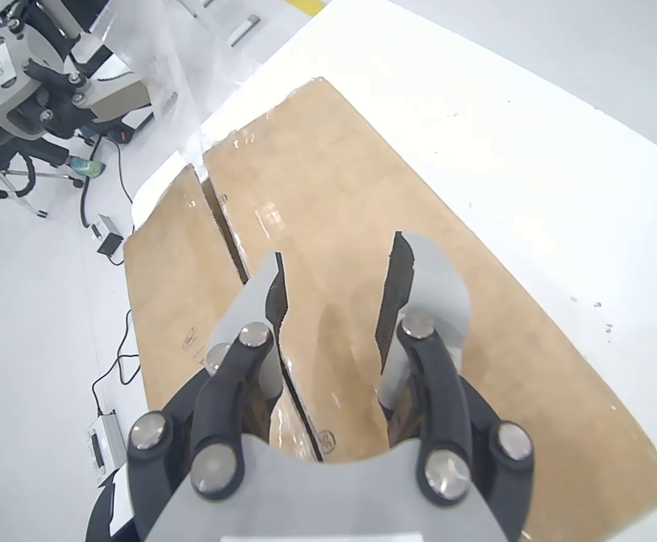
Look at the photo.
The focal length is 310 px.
Q1. How far back from the lens is the spot at pixel (166,267)? Roughly is fine.
A1. 0.25 m.

Q2. In this picture, how far from the camera is the spot at pixel (638,487)? Roughly is fine.
A2. 0.10 m.

Q3. What is the distance between the camera and the spot at pixel (585,251)? Roughly is fine.
A3. 0.26 m.

Q4. What's the depth of the spot at pixel (540,197) in this frame? Roughly is fine.
A4. 0.29 m.

Q5. The spot at pixel (540,197) to the spot at pixel (592,211), how far? Roughly is fine.
A5. 0.05 m.

Q6. Of the spot at pixel (612,152) and the spot at pixel (180,456), which one is farther from the camera?
A6. The spot at pixel (612,152).

